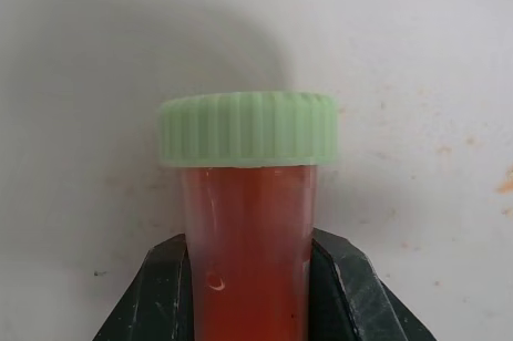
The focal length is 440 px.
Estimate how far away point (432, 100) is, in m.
0.10
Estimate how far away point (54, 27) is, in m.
0.09
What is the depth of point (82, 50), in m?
0.09
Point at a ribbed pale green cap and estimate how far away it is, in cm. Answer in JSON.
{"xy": [247, 128], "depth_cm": 7.2}
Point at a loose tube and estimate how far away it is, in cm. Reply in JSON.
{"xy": [247, 274], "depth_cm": 7.8}
